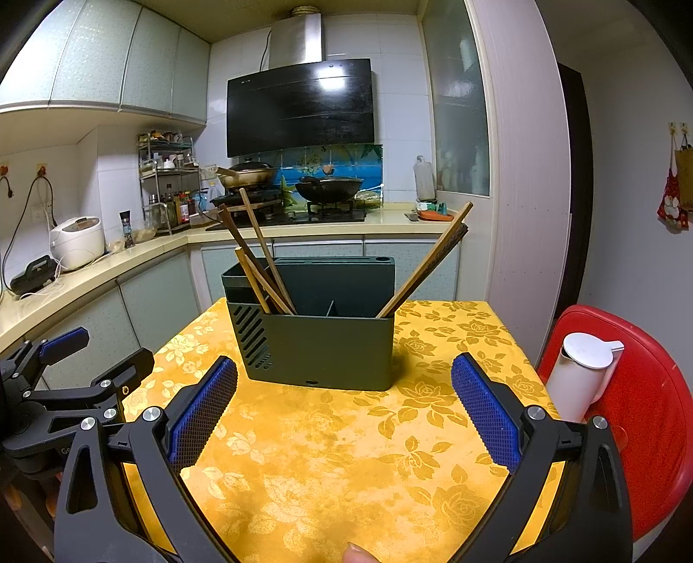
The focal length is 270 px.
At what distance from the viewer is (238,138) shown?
1.264 metres

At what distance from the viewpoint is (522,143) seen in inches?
22.27

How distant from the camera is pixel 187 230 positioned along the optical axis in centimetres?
121.0

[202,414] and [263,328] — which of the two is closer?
[202,414]

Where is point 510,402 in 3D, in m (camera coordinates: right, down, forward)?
(0.052, 0.037, 0.065)

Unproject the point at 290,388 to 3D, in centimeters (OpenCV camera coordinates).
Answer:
(-7.3, 14.3, 34.2)

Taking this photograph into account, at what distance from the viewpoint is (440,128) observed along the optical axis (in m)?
1.156

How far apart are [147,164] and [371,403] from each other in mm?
1520

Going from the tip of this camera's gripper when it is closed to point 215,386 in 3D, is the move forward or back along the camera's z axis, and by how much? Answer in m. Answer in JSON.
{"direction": "back", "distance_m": 0.043}

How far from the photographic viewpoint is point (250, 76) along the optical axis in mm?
1116

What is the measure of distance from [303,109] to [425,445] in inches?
58.52

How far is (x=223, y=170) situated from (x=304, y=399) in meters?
0.997

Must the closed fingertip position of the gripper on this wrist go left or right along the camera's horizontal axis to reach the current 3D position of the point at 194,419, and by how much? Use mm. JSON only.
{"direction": "left", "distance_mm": 49}

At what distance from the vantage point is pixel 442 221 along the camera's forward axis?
39.50 inches

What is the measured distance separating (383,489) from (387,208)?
4.700 feet

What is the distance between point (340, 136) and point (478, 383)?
1.413 meters

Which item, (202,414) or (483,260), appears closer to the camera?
(202,414)

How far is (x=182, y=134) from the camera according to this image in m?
1.263

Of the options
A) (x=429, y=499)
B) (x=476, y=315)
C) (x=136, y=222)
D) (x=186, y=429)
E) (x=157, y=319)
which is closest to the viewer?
(x=186, y=429)

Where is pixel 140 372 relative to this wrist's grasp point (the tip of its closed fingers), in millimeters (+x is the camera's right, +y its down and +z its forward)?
(-123, 16, -10)

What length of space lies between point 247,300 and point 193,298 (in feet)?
3.346

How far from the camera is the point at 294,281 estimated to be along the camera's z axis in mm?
335

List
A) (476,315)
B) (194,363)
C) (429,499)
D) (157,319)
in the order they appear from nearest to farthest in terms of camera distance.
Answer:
(429,499) → (194,363) → (476,315) → (157,319)

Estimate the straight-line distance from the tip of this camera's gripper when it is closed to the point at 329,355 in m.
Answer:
0.196

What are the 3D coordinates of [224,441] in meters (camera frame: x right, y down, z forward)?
(-0.139, 0.182, 0.248)

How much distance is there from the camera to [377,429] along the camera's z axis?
0.270 meters

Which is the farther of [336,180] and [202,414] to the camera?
[336,180]
